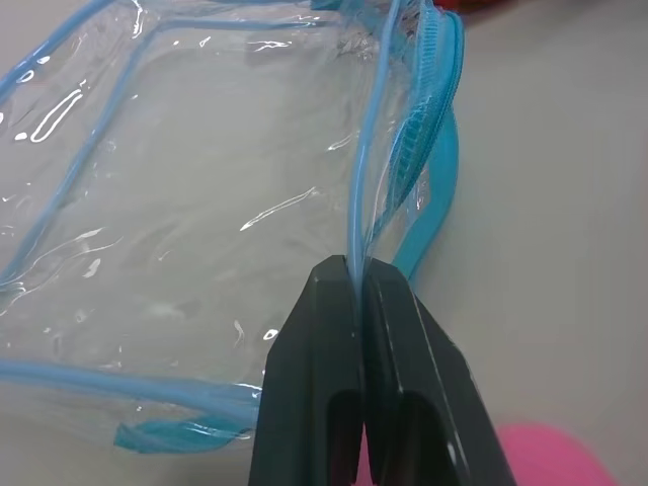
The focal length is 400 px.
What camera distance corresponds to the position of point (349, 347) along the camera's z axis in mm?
63

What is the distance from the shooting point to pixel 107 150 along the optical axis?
213 millimetres

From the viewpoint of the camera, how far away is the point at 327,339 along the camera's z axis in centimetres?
6.4

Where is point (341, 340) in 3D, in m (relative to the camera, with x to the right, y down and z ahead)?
(0.003, 0.015, 0.064)

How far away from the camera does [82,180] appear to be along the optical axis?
20.3cm

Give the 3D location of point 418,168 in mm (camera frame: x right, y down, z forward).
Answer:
(25, -20, 105)

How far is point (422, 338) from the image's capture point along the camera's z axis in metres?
0.065

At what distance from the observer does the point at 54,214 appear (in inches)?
7.59

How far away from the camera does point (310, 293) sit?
7.7cm

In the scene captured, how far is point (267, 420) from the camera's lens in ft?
0.190

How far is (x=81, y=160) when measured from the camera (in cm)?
21.0

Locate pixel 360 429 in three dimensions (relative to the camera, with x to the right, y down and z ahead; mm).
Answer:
(6, 29, 62)
